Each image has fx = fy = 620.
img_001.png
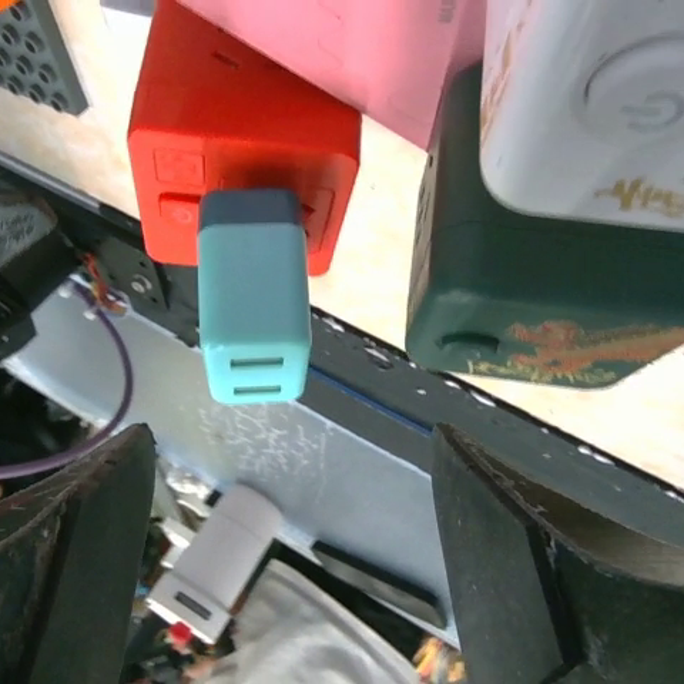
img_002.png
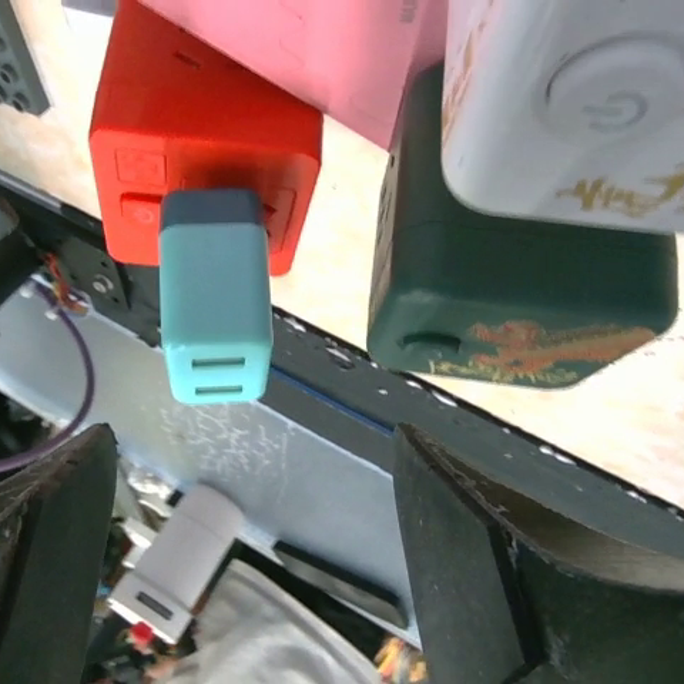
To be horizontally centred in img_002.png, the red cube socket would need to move right.
